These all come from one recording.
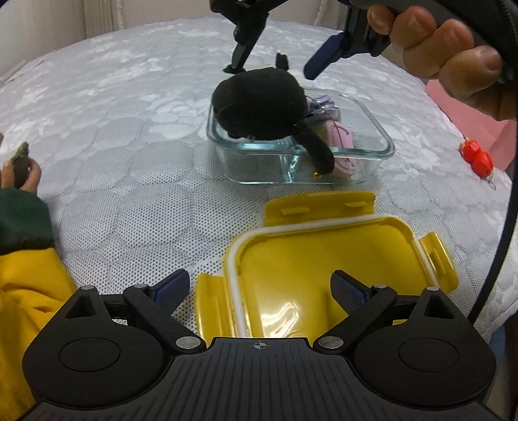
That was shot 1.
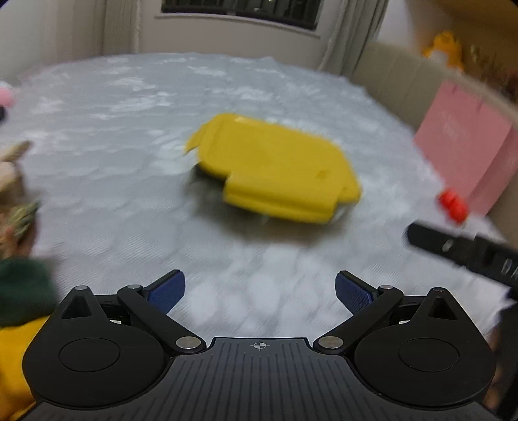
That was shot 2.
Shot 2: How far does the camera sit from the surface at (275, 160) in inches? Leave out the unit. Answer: 10.9
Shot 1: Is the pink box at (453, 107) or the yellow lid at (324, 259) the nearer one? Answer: yellow lid
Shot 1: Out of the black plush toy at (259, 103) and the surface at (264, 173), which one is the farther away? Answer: surface at (264, 173)
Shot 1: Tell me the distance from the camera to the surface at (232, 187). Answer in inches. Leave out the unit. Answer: 9.3
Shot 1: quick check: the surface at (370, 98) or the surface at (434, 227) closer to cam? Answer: surface at (434, 227)
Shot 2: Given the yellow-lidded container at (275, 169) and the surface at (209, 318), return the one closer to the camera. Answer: surface at (209, 318)
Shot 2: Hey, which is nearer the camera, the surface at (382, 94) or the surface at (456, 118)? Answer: surface at (456, 118)
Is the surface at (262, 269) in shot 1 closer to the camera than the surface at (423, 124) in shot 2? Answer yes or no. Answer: yes
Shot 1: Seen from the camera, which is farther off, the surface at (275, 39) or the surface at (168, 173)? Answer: surface at (275, 39)
